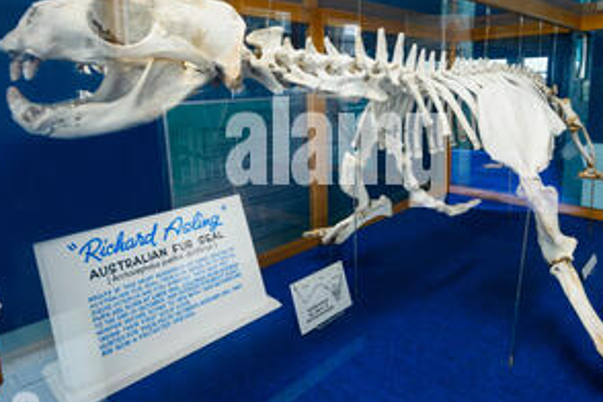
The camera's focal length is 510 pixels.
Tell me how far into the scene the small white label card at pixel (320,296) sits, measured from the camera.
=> 29.6 inches.
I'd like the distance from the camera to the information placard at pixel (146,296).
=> 22.0 inches.
